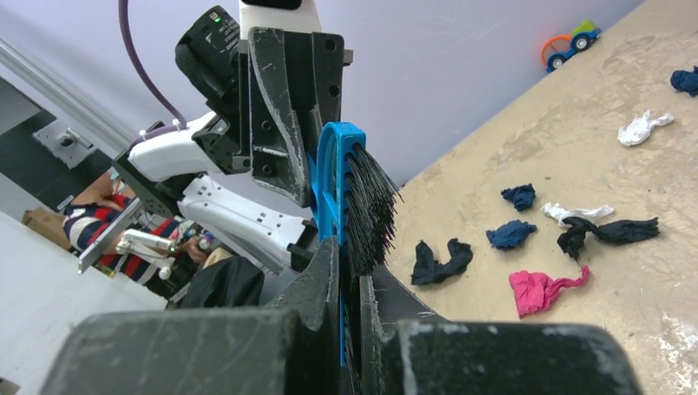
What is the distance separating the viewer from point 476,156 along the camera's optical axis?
2.131 ft

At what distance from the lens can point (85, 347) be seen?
0.032 m

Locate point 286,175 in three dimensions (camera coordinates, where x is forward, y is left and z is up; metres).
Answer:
(0.225, 0.039, 0.014)

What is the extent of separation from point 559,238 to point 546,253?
0.039m

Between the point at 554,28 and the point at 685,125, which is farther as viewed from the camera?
the point at 554,28

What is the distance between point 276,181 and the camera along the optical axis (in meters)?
0.236

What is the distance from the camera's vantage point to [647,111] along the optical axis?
42.0 cm

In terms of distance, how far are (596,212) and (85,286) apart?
292.0 centimetres

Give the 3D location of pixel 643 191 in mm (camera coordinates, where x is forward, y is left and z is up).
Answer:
(379, -314, 7)

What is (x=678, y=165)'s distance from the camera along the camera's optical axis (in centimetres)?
37.1

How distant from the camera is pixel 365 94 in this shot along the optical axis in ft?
2.422

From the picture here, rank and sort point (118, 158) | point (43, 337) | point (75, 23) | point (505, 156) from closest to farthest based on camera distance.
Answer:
point (118, 158)
point (505, 156)
point (75, 23)
point (43, 337)

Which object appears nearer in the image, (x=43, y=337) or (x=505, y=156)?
(x=505, y=156)

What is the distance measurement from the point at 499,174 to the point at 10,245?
2.873 meters

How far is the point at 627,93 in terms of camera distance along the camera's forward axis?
0.492 metres

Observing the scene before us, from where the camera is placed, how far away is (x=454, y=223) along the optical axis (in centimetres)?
56.7

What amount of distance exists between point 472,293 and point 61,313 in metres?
2.721

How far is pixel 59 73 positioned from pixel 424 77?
0.693 metres

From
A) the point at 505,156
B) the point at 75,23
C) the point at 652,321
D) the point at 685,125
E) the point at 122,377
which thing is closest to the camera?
the point at 122,377

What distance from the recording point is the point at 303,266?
0.523 metres

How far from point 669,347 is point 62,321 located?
2.888m

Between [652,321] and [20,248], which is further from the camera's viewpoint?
[20,248]

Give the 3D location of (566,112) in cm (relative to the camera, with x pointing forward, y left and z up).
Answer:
(55.7, -33.8, 13.2)
